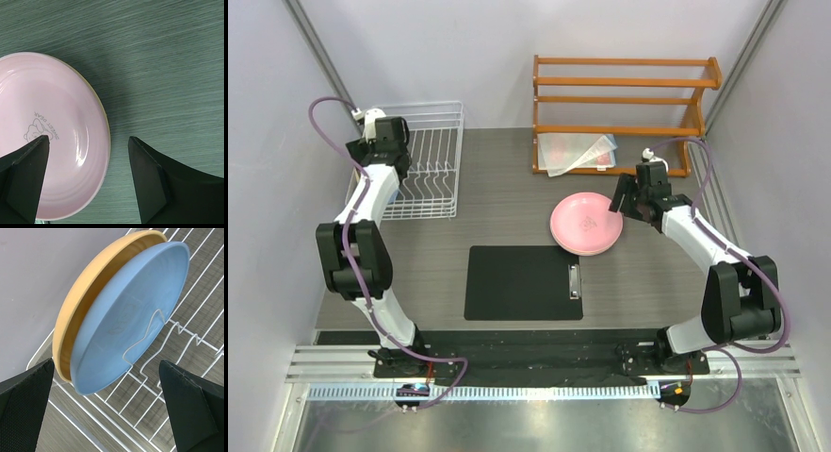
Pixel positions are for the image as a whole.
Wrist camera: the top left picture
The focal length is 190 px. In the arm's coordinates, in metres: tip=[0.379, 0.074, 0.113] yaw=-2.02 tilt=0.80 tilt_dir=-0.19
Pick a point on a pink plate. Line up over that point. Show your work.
Pink plate: at (32, 127)
Going straight down, the gripper lands at: (101, 129)
Offset right in the picture: about -0.096 m
Offset up in the picture: about -0.006 m
Picture right, in the arm's axes = (cos(yaw), sin(yaw)) = (cos(-2.02), sin(-2.02)) = (-0.434, -0.901)
Picture up, in the arm's axes = (-sin(yaw), cos(yaw)) = (0.901, -0.434)
Move = offset right * picture right + offset up * picture up = -0.096 * (-0.434, -0.901) + (-0.006) * (0.901, -0.434) = (0.036, 0.089) m
Goal = tip + move = (0.379, 0.074) + (0.036, 0.089) = (0.415, 0.163) m
Distance to move = sqrt(0.036^2 + 0.089^2) = 0.096 m
Already lined up (within 0.02 m)? 0.096 >= 0.02, so no
